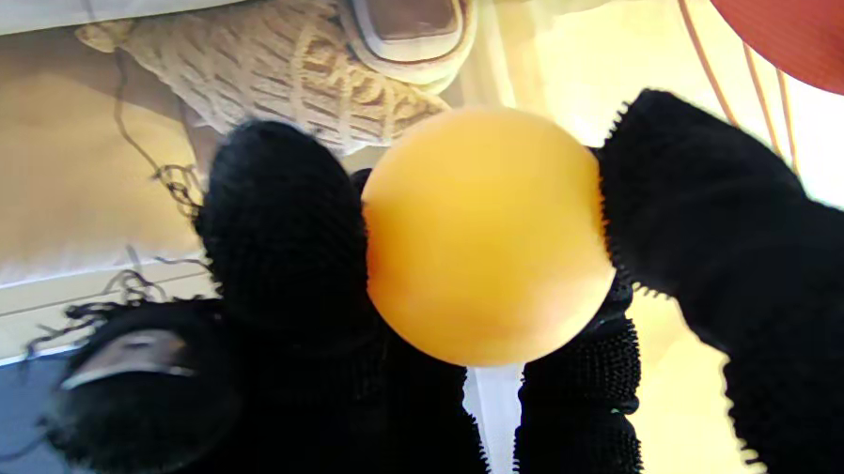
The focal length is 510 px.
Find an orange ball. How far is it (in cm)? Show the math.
Pixel: (492, 271)
Endpoints: (479, 109), (497, 364)
Apparent span = √((497 - 479)² + (364 - 109)²) = 256 px
Physical span ≈ 4.8 cm
Distance = focal length · physical span / apparent span = 510 · 4.8 / 256 = 9.6 cm
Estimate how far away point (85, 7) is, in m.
0.414
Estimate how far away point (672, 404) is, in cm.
53.7
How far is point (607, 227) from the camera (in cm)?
8.9
